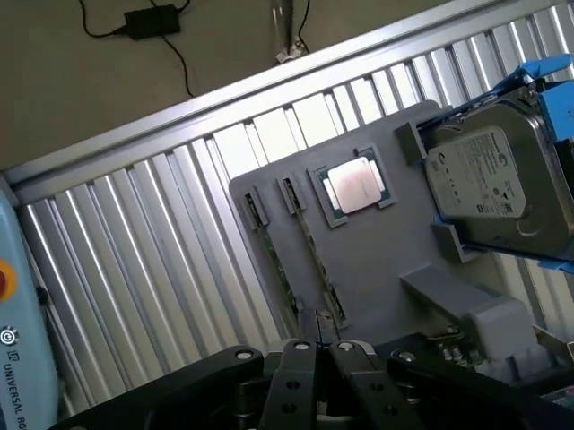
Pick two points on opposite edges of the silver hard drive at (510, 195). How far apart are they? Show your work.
True size: about 9.8 cm
Edge pixels: (478, 107), (532, 254)
Apparent size = sqrt((532 - 478)^2 + (254 - 107)^2) = 157 px
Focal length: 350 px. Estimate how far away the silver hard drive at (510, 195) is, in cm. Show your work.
Distance = focal length * true size / apparent size = 350 * 9.8 / 157 = 21.8 cm
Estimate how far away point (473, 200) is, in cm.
25.7
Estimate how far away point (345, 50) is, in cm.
32.8
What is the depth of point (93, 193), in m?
0.335
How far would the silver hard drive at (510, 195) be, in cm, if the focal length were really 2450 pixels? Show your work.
Distance = focal length * true size / apparent size = 2450 * 9.8 / 157 = 152.9 cm
